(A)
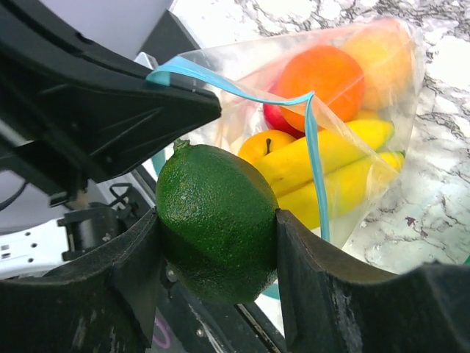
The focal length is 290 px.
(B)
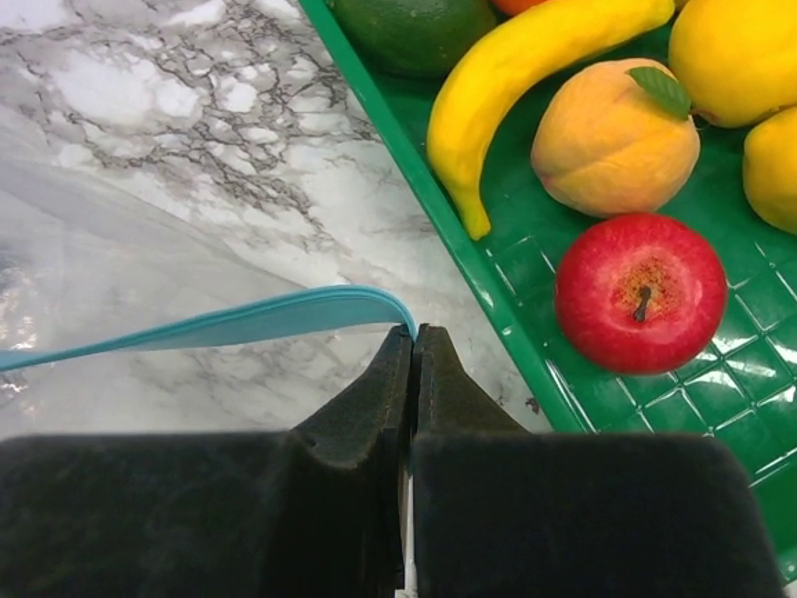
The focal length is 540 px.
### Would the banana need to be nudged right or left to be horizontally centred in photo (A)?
left

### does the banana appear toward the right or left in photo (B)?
right

